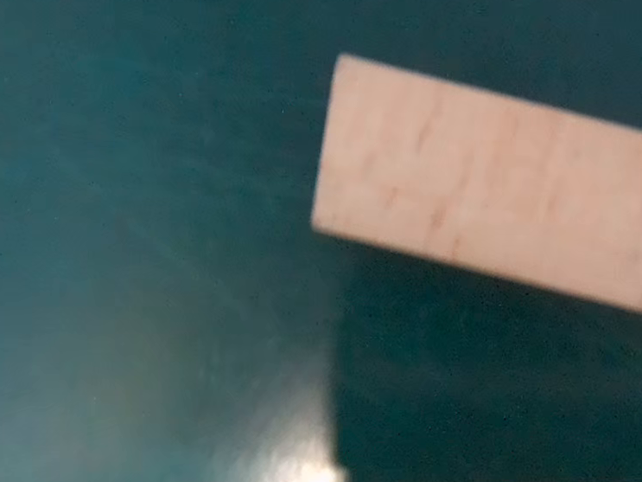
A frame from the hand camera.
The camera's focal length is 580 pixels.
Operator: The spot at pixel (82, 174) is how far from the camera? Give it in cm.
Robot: roughly 12.2 cm
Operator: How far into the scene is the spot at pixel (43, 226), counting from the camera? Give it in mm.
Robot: roughly 126 mm
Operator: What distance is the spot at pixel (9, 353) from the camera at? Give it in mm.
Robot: roughly 134 mm
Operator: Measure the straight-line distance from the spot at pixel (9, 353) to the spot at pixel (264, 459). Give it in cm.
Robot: roughly 5.3 cm
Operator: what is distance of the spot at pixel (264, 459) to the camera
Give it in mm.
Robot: roughly 122 mm
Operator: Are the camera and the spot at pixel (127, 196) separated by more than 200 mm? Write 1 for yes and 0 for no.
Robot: 0
